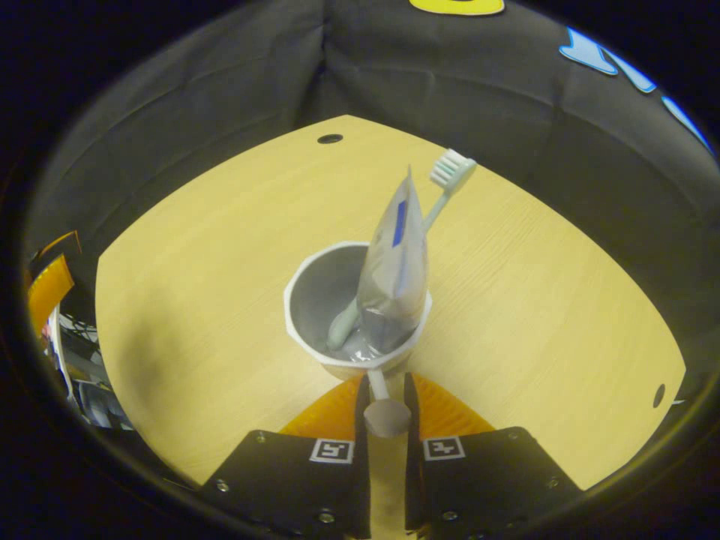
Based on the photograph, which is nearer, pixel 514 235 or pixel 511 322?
pixel 511 322

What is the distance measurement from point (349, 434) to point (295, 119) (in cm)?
93.7

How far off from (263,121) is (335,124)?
1.296 ft

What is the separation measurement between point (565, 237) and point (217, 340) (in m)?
0.499

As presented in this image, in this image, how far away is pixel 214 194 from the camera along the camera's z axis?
0.372m

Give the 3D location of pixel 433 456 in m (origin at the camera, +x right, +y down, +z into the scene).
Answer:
(0.022, 0.070, 0.053)

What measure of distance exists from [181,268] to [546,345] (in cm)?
47.7

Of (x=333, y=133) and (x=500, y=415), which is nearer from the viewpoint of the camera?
(x=500, y=415)

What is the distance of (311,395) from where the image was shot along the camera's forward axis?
0.631 feet

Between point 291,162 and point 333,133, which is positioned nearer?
point 291,162

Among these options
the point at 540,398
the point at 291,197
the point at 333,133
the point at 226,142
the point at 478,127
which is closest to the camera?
the point at 540,398

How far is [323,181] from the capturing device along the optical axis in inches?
14.26

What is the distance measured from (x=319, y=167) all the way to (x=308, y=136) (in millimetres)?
184

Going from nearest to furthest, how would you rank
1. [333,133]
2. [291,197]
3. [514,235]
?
[514,235] < [291,197] < [333,133]

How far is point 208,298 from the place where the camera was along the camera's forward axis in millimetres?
254

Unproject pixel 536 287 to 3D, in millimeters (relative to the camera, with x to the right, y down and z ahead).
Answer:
(209, 23, 229)

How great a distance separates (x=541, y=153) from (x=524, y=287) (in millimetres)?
321

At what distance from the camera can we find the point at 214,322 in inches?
9.34

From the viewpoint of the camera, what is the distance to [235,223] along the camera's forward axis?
32.4cm

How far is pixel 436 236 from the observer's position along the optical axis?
0.929 feet

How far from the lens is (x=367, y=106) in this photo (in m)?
0.556

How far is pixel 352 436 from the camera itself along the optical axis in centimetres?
7.4

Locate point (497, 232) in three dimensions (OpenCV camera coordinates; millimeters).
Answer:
(182, -58, 280)
